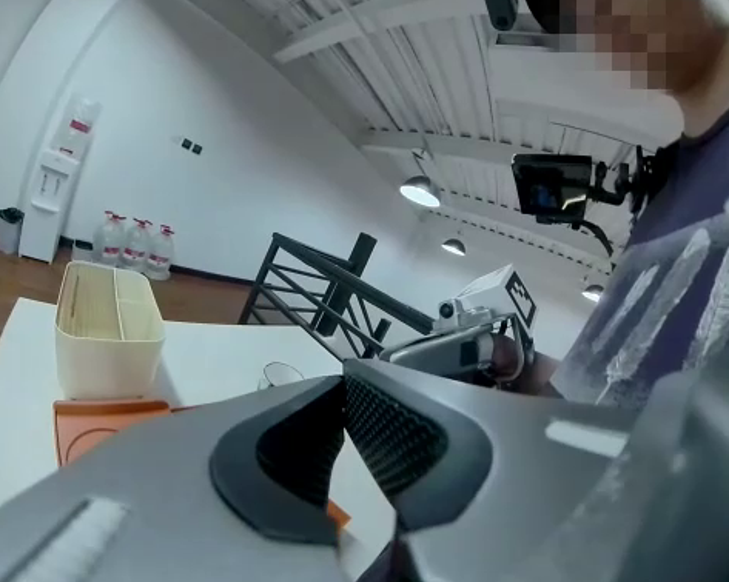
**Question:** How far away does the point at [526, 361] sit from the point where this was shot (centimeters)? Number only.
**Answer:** 21.3

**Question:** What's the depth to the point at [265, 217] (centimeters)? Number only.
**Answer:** 270.8

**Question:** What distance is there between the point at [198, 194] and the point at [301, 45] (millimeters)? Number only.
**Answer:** 1975

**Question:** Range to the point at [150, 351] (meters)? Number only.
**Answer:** 0.228

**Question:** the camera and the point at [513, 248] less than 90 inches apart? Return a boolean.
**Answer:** false

